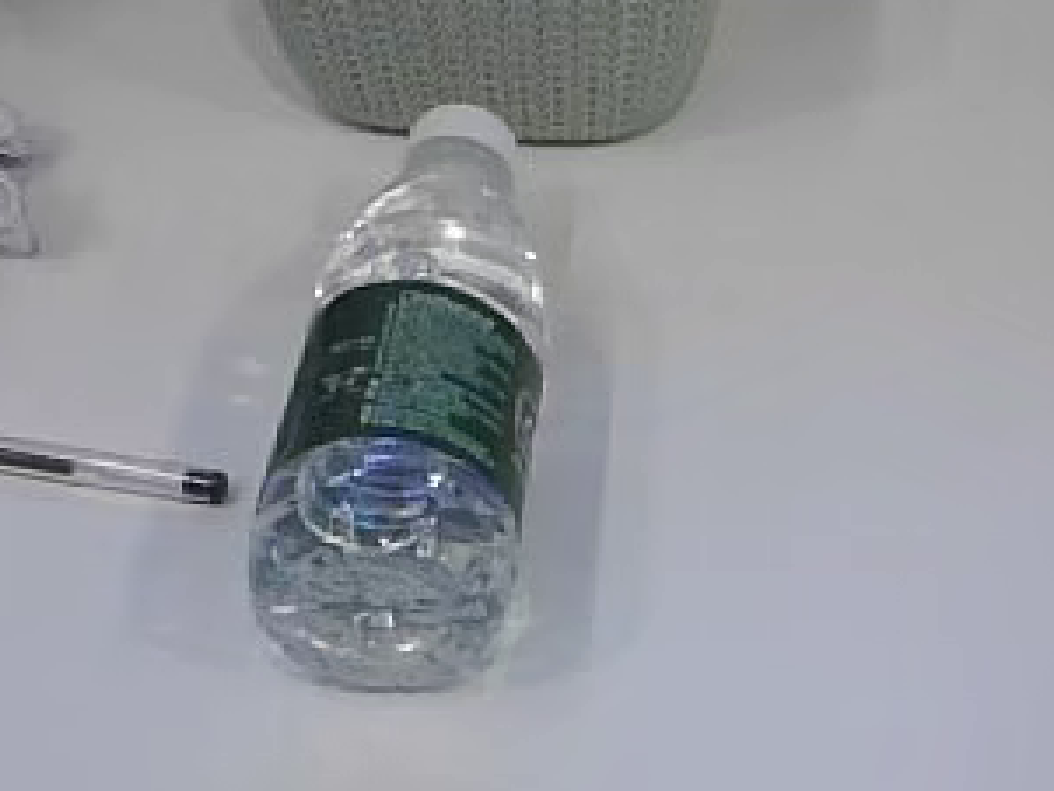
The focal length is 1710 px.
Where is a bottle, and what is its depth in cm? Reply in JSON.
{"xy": [386, 530], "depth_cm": 37.3}
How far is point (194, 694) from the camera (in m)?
0.408
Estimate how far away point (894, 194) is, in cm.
53.2
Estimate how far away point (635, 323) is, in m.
0.493
